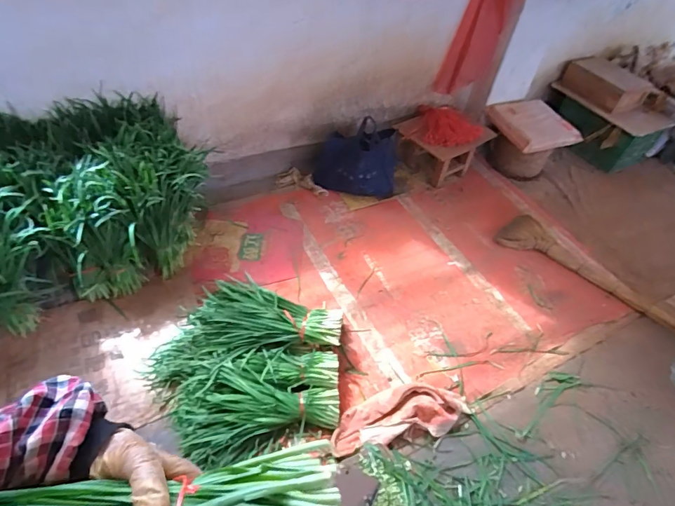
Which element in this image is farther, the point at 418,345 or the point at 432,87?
the point at 432,87

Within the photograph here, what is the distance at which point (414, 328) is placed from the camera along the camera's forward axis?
4.818 ft

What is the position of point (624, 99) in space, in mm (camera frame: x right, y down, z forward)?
(1502, -804, 2211)

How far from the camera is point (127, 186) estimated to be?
48.62 inches

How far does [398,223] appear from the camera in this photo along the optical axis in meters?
1.842

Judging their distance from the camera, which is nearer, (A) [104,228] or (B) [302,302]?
(A) [104,228]

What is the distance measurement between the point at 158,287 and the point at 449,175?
1.463m

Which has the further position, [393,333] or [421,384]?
[393,333]

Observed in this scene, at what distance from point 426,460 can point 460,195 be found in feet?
4.014

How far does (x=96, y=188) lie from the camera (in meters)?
1.209

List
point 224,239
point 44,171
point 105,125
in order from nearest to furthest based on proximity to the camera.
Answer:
point 44,171
point 105,125
point 224,239

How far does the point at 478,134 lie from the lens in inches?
74.91

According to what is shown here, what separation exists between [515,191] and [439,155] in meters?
0.453

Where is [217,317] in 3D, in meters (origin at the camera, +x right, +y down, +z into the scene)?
(-0.366, 0.195, 1.284)

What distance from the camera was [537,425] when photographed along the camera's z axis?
1304mm

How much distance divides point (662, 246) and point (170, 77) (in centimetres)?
220.5

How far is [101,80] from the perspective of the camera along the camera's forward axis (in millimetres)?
1370

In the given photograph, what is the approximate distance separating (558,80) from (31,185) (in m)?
2.519

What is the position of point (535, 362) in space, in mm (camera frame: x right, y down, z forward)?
(676, 375, 1439)

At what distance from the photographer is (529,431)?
1296mm

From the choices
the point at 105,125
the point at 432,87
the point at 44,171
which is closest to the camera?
the point at 44,171

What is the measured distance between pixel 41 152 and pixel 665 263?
246.0cm

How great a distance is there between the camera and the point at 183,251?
5.105 feet
